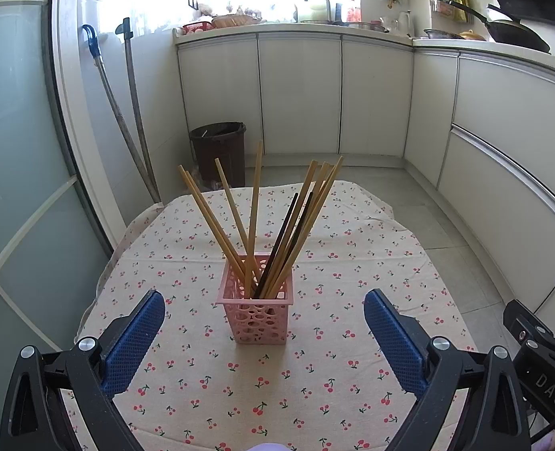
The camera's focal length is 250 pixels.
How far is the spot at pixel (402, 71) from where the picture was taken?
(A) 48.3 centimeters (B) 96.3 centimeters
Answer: (B)
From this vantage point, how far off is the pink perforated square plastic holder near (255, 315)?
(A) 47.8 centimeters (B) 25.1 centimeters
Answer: (B)
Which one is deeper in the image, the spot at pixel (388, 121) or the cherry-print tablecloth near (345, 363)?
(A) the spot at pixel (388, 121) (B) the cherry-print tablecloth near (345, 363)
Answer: (A)
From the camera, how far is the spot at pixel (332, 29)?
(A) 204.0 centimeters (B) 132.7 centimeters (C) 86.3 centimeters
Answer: (C)
